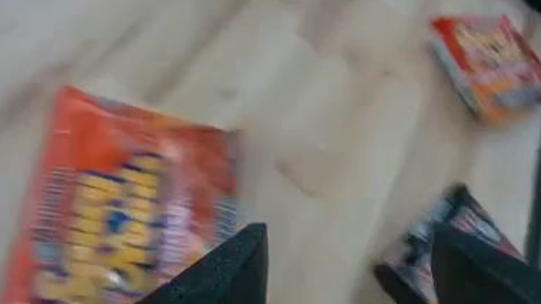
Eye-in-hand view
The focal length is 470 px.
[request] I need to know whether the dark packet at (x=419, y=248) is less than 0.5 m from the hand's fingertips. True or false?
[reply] True
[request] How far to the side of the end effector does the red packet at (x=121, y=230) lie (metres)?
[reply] About 0.105 m left.
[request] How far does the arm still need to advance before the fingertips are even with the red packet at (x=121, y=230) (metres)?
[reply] Roughly 0.110 m ahead of the tips.
